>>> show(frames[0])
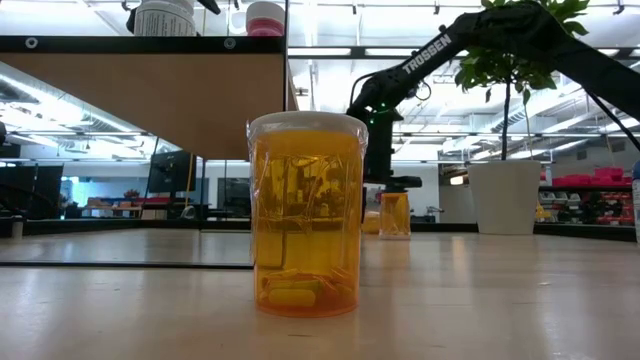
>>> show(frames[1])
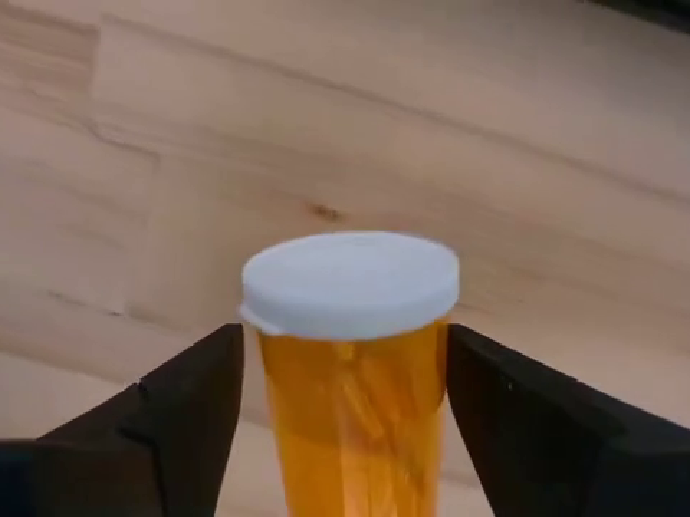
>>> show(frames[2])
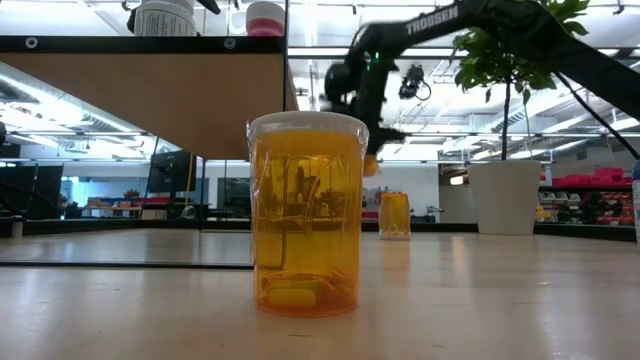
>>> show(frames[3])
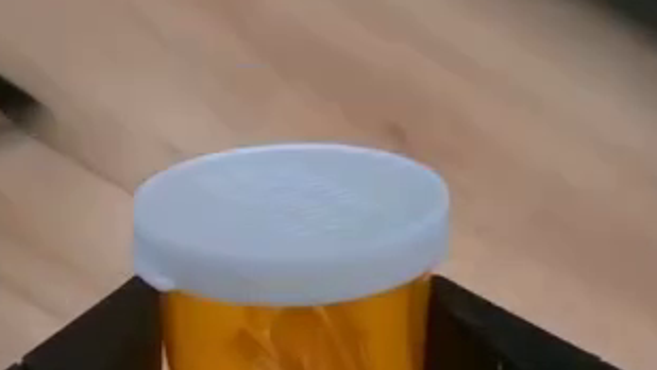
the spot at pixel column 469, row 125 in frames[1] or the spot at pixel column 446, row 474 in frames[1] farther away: the spot at pixel column 446, row 474 in frames[1]
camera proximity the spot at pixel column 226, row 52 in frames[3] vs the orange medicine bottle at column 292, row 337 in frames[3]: the orange medicine bottle at column 292, row 337 in frames[3]
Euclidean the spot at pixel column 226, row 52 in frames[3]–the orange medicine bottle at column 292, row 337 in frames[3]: 6.4 inches
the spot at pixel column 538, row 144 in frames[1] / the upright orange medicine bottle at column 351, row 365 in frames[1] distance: 3.1 inches
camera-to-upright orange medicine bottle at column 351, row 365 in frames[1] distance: 3.7 inches
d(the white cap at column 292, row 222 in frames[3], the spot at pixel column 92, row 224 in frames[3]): 6.8 inches
